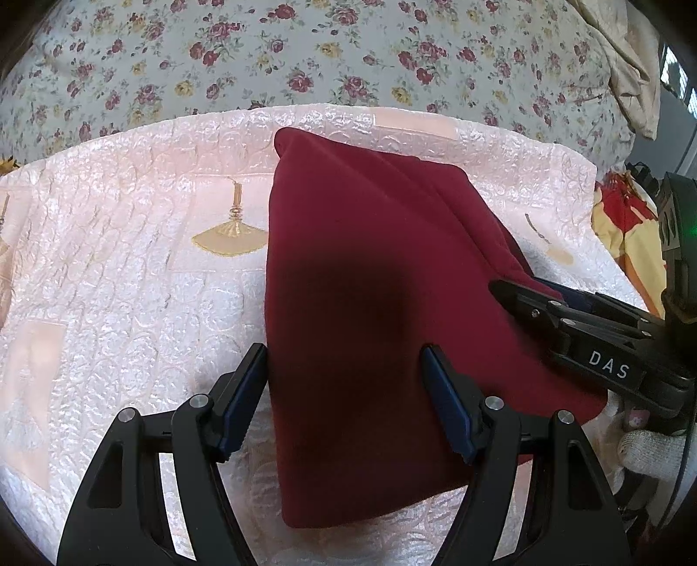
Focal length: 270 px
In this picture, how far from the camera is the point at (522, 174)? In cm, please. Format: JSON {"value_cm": 29.4}
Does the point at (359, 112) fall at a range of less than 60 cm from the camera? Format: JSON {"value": true}
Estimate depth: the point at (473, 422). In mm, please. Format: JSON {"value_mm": 66}
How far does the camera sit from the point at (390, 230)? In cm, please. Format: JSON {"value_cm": 14.2}
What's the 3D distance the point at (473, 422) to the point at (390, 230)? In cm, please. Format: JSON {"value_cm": 10.5}
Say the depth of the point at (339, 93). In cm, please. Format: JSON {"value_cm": 24.3}
